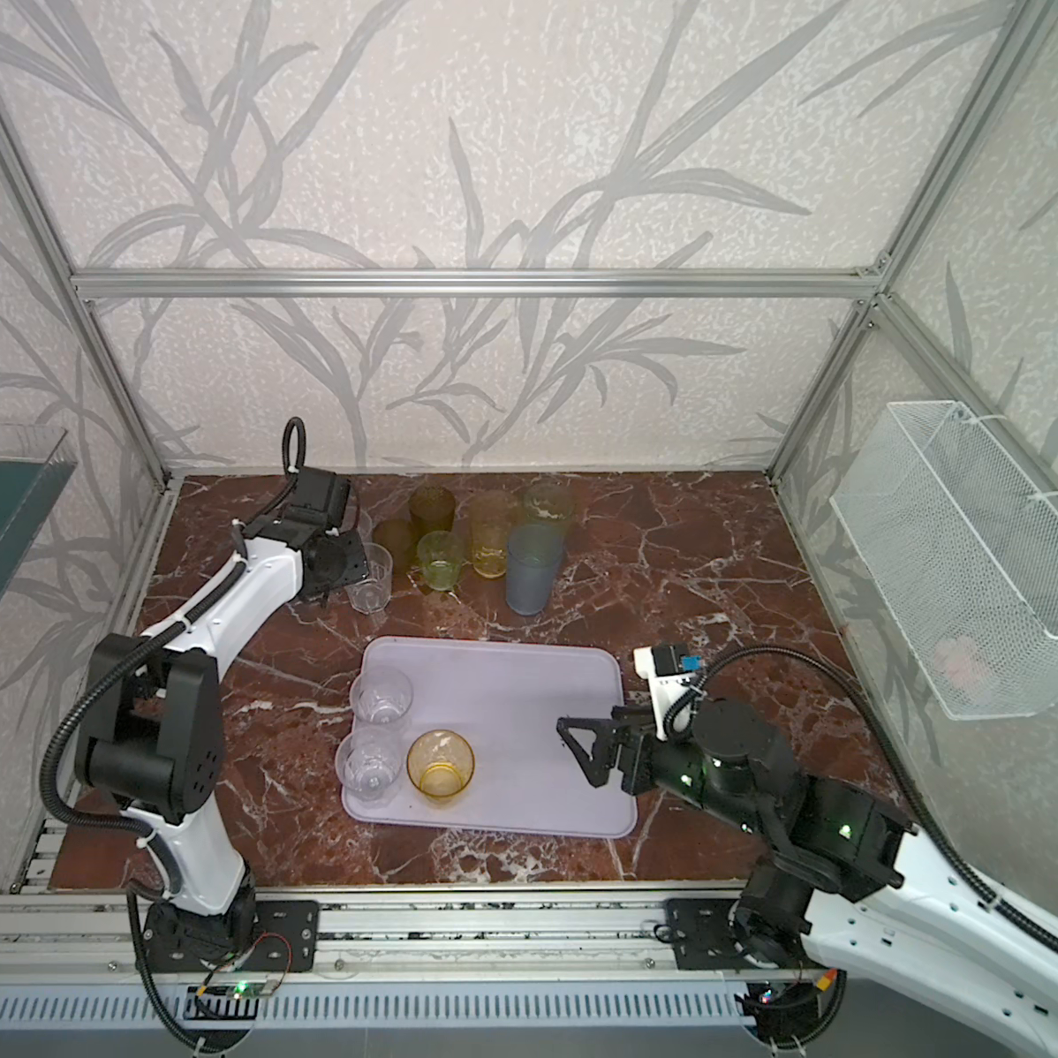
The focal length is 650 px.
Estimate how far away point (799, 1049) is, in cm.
68.6
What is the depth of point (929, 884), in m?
0.490
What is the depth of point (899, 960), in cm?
57.6
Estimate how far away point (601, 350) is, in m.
1.089
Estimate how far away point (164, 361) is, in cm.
109.0
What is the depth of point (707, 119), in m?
0.828
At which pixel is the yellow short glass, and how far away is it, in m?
(442, 762), 0.869 m
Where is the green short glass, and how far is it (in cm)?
(442, 552), 107.2 cm
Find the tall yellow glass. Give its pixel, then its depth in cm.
(487, 515), 104.8 cm
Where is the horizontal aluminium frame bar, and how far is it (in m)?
(823, 284), 0.979 m
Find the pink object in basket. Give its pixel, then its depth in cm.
(955, 656), 76.6 cm
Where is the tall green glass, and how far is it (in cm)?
(548, 493), 127.0 cm
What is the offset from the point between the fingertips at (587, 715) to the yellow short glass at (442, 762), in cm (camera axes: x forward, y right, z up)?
13.7, -16.4, -10.2
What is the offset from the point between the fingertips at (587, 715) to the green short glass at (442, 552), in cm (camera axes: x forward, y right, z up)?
34.0, -16.4, 17.2
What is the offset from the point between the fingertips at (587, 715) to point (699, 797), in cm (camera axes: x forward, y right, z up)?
-12.7, 7.6, -3.9
